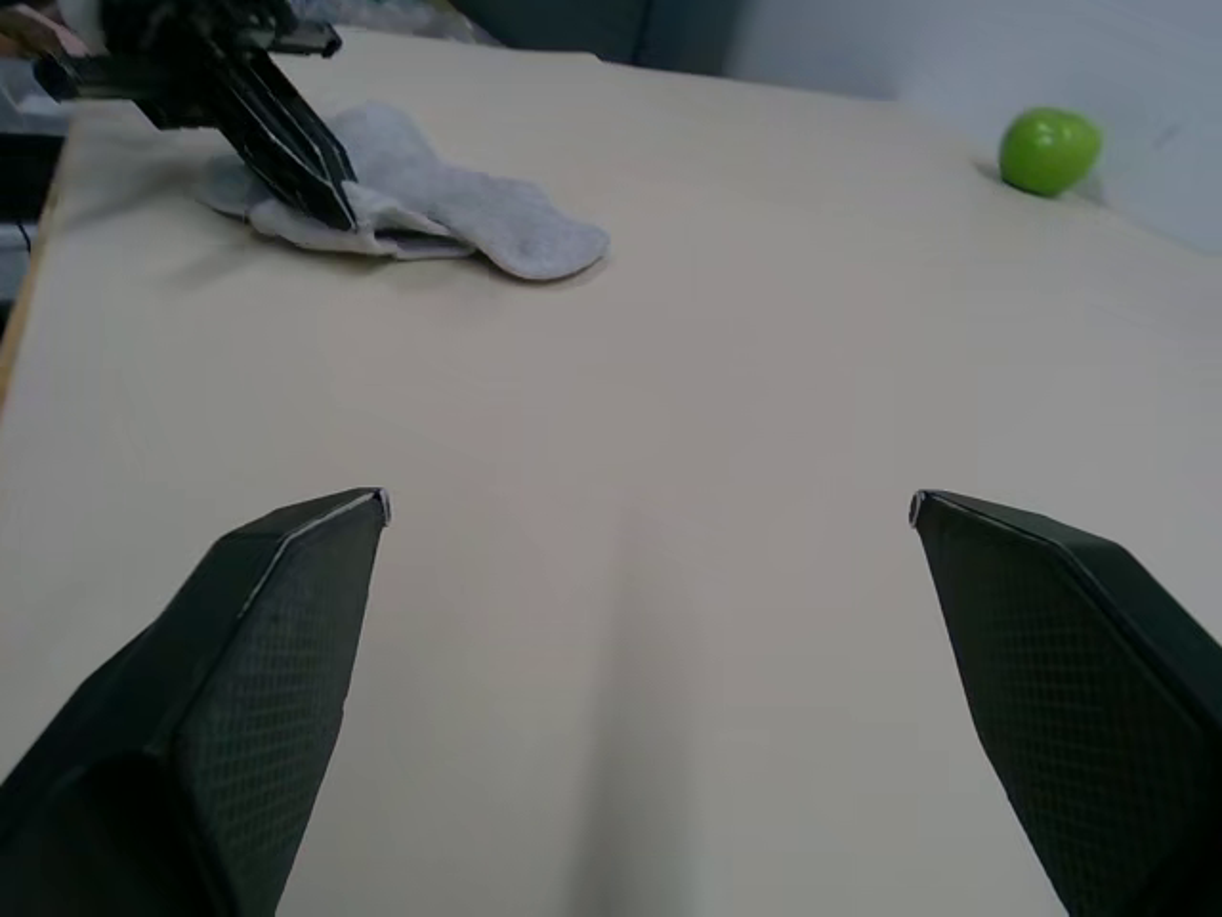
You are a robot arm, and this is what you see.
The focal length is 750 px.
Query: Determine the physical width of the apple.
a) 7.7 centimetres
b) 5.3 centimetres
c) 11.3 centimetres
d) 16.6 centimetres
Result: a
